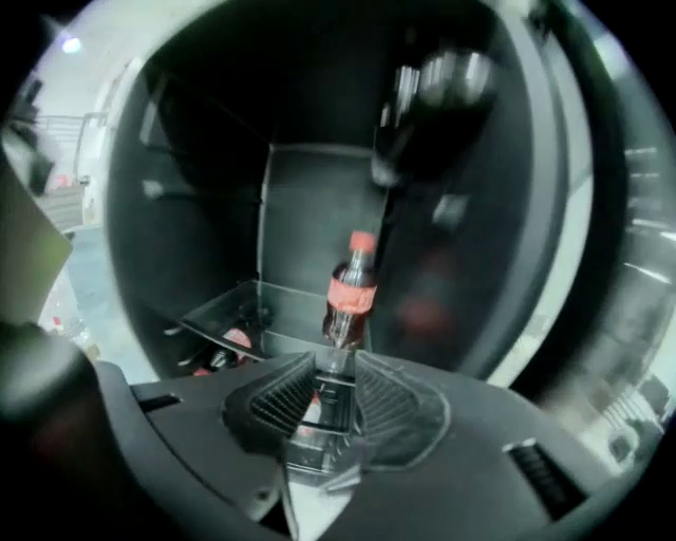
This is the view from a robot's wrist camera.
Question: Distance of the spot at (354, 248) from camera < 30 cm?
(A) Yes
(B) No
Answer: (A) Yes

